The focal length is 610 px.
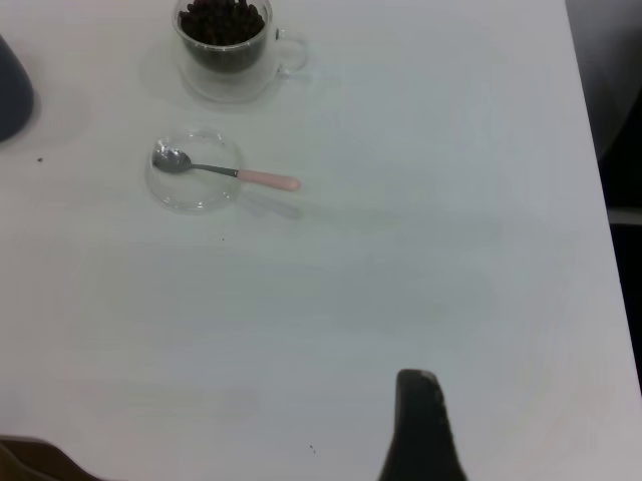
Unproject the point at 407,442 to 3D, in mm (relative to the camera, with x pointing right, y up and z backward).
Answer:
(14, -31, -95)

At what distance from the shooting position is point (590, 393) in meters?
0.465

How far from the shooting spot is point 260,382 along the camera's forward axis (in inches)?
17.88

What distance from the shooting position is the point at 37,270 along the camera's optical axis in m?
0.485

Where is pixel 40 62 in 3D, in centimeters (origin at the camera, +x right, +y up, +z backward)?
(-25.8, 17.3, -57.9)

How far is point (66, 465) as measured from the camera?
421 millimetres

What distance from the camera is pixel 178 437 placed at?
17.04 inches

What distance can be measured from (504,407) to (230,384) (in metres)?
0.204

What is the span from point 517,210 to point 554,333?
0.371 ft

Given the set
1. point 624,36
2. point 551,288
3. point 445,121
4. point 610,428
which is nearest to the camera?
point 610,428

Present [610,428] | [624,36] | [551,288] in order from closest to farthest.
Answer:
[610,428] < [551,288] < [624,36]

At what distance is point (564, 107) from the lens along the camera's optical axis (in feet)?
1.951

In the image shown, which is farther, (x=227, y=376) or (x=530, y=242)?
(x=530, y=242)

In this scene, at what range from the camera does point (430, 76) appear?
0.603 meters

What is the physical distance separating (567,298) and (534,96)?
21.3 cm

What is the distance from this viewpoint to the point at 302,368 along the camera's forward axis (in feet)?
1.512

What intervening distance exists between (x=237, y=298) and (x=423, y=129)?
239 mm

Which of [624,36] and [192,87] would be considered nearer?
[192,87]

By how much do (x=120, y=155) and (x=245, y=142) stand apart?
10.9 cm

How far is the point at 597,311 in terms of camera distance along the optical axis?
49.7cm

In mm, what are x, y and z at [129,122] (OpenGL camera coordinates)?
(-168, 112, -555)

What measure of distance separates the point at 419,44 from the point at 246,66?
187mm
